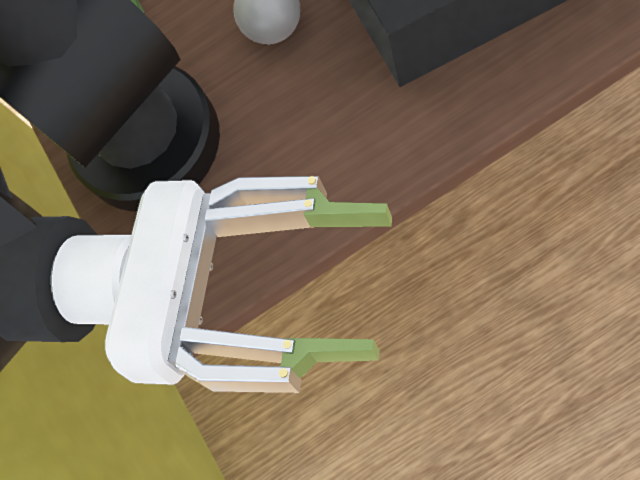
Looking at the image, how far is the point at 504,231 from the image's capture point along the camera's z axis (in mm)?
1353

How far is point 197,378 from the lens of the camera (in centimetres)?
42.5

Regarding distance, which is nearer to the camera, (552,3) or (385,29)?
(385,29)

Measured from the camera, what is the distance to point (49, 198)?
1.362m

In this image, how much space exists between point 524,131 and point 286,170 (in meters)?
0.195

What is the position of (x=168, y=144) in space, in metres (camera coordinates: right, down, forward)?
(-0.123, -0.078, 0.673)

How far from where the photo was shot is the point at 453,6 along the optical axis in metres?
0.616

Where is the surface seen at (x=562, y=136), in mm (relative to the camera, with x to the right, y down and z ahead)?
(405, -173, 1383)

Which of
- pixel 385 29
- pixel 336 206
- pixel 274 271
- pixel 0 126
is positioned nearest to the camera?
pixel 336 206

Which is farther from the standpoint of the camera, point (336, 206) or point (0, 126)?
point (0, 126)

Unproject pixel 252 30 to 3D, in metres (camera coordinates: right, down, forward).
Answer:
(-0.056, -0.174, 0.688)

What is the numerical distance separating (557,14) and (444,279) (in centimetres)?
71.3

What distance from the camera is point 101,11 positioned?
21.78 inches

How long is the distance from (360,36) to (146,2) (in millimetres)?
208

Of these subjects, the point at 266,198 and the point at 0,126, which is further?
the point at 0,126

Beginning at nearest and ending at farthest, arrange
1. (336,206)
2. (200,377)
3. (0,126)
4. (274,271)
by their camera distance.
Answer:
(200,377) < (336,206) < (274,271) < (0,126)

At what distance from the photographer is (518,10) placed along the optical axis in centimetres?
66.1

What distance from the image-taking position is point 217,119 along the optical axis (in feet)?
2.314

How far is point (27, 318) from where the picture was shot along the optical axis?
18.15 inches

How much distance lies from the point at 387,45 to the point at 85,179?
26.7 centimetres

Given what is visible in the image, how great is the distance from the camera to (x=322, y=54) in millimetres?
712

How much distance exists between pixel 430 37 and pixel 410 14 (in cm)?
3.4

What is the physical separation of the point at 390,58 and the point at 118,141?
8.74 inches
